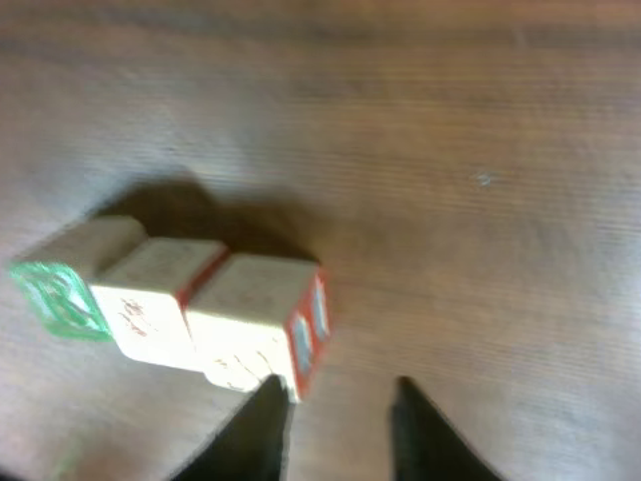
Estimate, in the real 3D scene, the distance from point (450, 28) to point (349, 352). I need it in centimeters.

10.3cm

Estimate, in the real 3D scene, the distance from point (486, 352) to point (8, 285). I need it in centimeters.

20.6cm

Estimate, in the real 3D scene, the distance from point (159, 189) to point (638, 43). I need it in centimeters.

12.9cm

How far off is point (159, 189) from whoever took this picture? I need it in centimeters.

14.0cm

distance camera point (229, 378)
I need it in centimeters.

13.0cm

